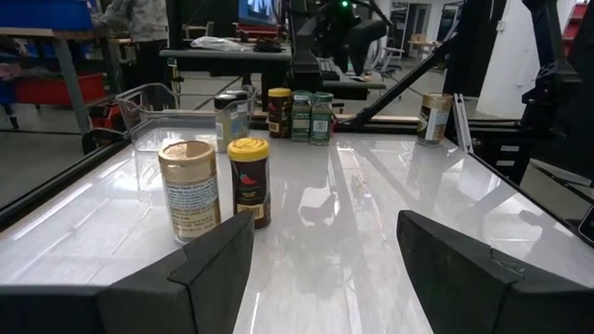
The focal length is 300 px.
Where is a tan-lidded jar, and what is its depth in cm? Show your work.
Location: (189, 189)
Opposite edges: (165, 194), (217, 187)
Size in pixels = sqrt((217 - 165)^2 + (194 - 187)^2) = 52 px
Physical size ≈ 5.5 cm
Depth = focal length * physical size / size in pixels = 300 * 5.5 / 52 = 31.7 cm
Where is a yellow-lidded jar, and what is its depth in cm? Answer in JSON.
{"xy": [249, 183], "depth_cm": 34.9}
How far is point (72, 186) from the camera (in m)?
0.469
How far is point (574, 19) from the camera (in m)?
2.960
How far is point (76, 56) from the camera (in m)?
2.721
